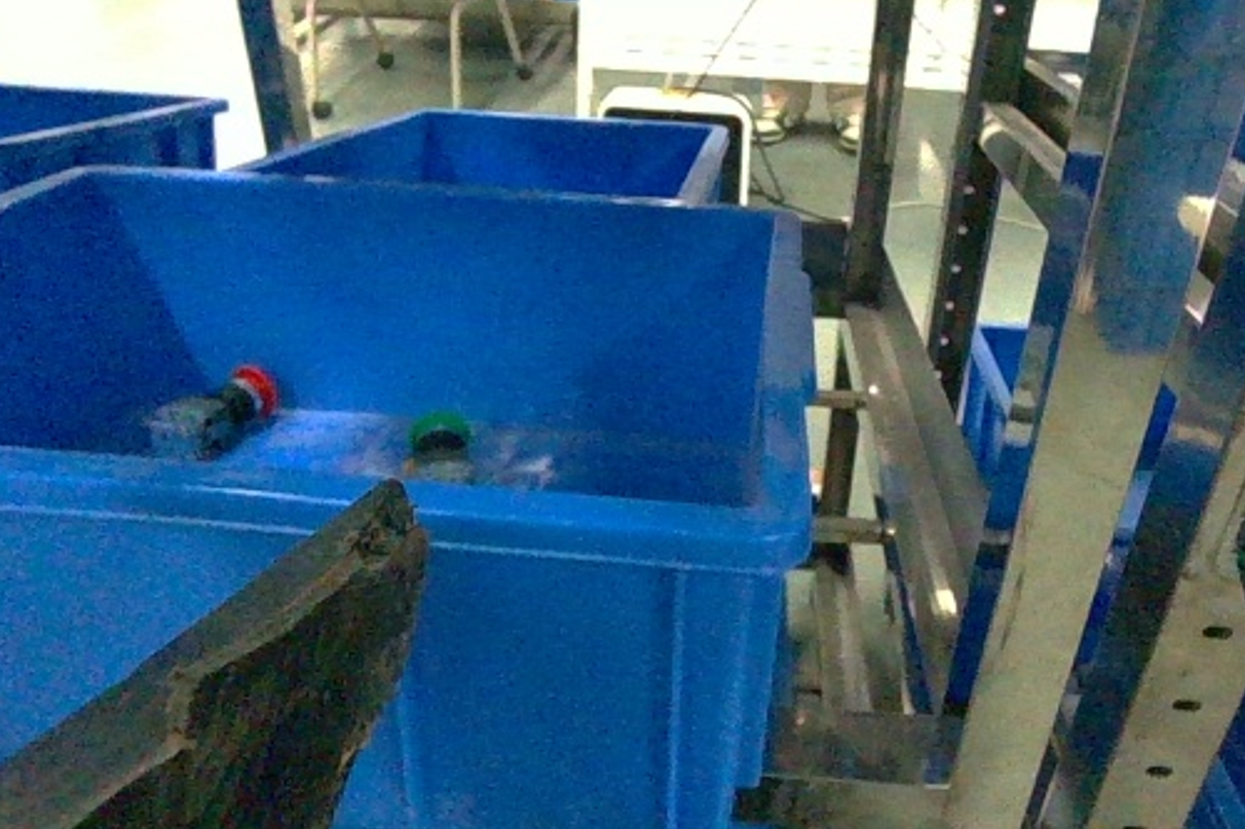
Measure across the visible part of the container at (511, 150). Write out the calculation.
Actual size ≈ 35.3 cm
Edge pixels: (329, 138), (721, 165)
Size in pixels = √((721 − 329)² + (165 − 138)²) = 393 px
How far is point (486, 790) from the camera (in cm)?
37.8
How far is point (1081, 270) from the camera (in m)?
0.322
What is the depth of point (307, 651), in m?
0.078
